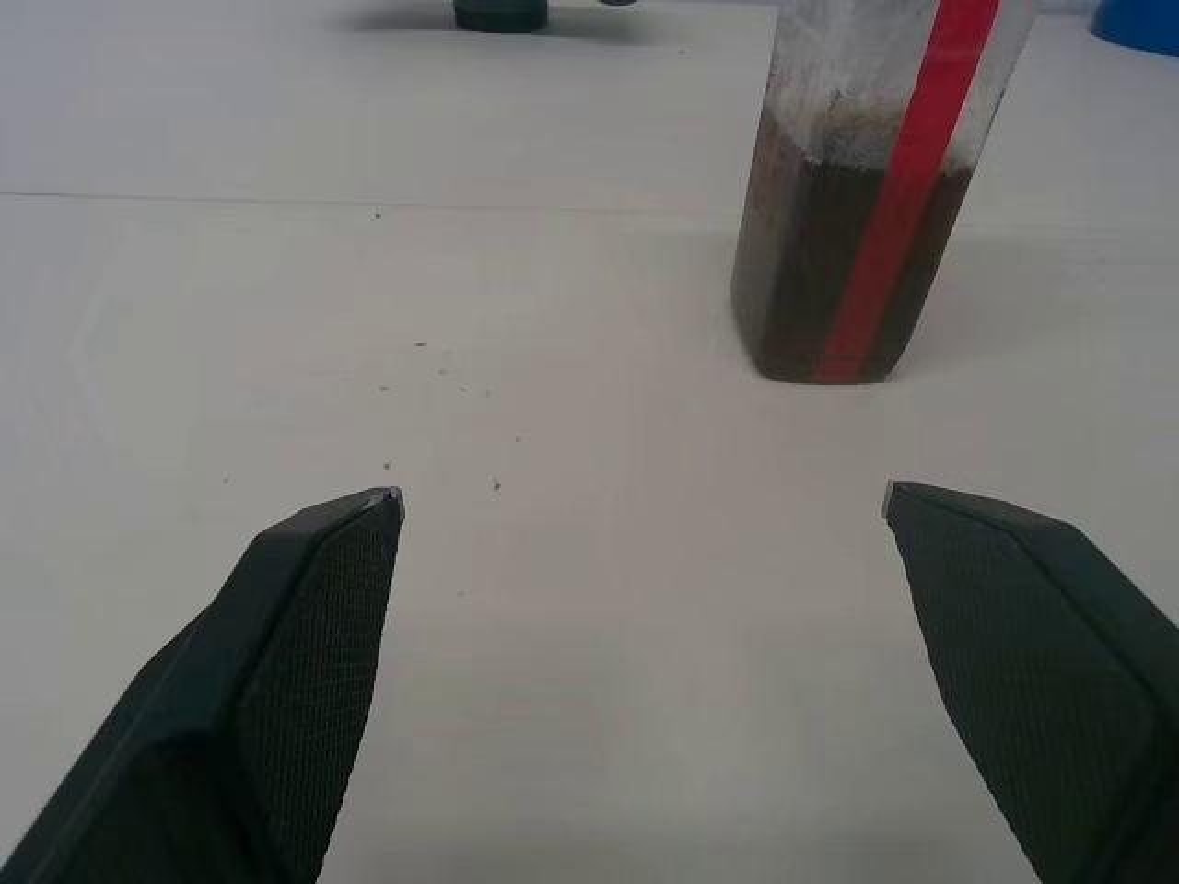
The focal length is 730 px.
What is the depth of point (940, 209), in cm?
17.3
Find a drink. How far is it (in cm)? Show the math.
Position in the image: (809, 275)
Edge pixels: (750, 165), (962, 200)
Size in the image = sqrt((962 - 750)^2 + (200 - 165)^2) = 215 px
Real size: about 5.6 cm
Distance from the camera = focal length * real size / size in the image = 730 * 5.6 / 215 = 19.0 cm
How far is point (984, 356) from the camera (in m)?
0.215
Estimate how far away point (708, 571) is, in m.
0.150
